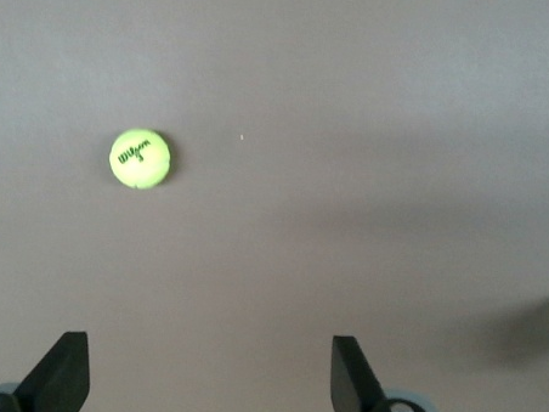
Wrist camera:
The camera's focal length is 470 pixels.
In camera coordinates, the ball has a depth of 52.3 centimeters.
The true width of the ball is 6.7 centimeters.
